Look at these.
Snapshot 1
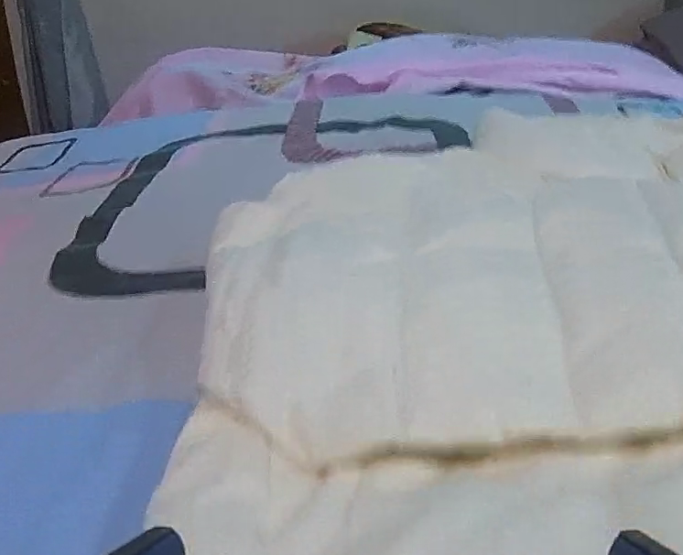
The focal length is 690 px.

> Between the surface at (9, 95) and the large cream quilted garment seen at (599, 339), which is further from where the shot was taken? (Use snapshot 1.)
surface at (9, 95)
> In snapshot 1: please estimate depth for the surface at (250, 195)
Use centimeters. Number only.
43.7
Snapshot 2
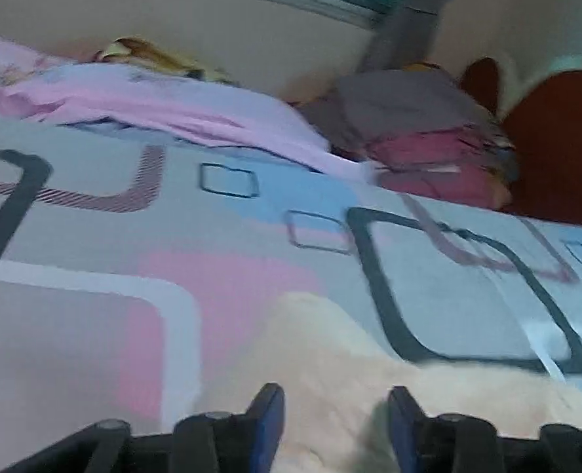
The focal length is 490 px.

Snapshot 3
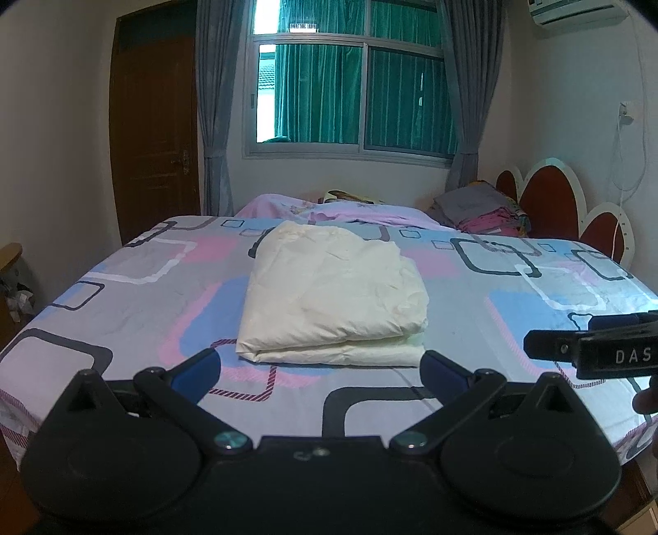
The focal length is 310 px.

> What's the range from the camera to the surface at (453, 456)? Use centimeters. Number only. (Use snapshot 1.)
19.8
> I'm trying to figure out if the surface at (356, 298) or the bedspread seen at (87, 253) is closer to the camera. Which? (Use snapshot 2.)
bedspread seen at (87, 253)
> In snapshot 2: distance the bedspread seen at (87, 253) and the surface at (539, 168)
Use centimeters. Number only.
150.5
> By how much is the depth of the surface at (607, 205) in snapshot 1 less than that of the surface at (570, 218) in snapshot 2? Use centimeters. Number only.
101.9
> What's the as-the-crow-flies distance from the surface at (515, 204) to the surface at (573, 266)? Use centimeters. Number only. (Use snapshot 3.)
107.0
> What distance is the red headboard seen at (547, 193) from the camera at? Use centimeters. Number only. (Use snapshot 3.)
147.2
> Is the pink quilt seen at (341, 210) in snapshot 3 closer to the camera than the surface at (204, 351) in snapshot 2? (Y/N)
N
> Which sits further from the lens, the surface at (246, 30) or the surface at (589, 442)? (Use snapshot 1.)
surface at (246, 30)
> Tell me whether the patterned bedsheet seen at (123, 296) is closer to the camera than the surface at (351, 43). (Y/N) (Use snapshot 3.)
Y
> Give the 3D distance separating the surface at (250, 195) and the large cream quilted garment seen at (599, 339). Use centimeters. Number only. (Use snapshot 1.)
26.2
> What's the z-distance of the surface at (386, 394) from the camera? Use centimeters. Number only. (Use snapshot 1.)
22.3
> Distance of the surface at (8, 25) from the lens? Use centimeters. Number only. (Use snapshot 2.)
140.1
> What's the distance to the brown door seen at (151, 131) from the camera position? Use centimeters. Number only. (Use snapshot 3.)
183.0
